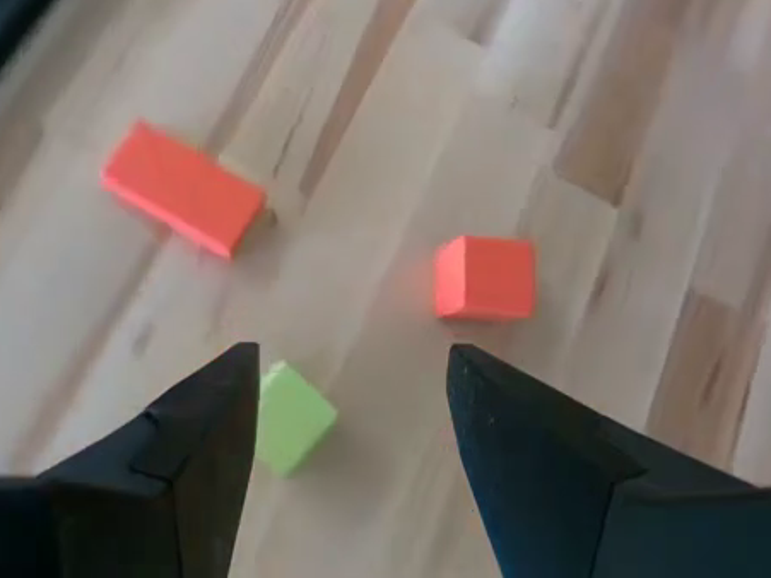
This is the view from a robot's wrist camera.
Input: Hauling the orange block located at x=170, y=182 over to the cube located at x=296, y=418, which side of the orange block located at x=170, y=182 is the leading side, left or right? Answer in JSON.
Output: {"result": "right"}
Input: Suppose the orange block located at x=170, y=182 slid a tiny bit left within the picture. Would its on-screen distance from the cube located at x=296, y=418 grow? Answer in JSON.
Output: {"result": "yes"}
